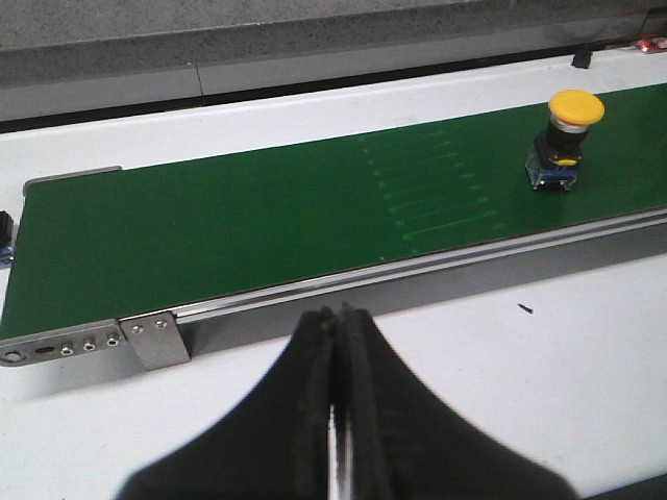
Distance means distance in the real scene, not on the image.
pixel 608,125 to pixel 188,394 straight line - 16.9 inches.
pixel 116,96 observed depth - 22.9 inches.
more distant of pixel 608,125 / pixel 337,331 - Pixel 608,125.
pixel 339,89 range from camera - 25.0 inches.
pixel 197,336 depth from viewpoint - 16.1 inches.
